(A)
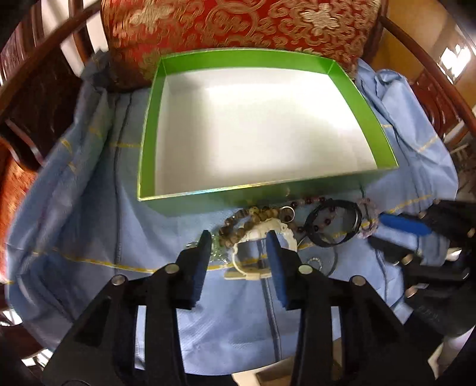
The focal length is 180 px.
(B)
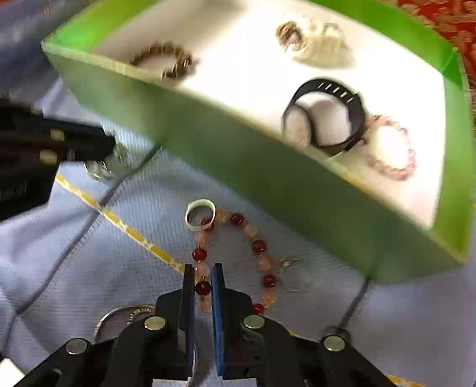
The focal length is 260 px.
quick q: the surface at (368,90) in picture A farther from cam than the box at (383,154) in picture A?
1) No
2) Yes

2)

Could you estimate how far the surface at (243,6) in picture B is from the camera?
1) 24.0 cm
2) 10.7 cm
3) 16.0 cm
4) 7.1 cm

1)

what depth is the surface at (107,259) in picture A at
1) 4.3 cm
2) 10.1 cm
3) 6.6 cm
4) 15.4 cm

4)

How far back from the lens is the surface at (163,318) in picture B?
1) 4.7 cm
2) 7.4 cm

2)

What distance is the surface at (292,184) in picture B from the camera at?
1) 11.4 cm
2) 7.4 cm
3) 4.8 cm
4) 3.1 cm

1)

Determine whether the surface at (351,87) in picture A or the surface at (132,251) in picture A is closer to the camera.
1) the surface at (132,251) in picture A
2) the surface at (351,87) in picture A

1)

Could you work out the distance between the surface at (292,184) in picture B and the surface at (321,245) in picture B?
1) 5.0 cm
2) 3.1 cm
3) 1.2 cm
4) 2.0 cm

1)

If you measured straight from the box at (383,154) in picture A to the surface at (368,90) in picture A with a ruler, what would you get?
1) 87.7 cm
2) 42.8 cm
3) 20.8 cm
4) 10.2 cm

3)

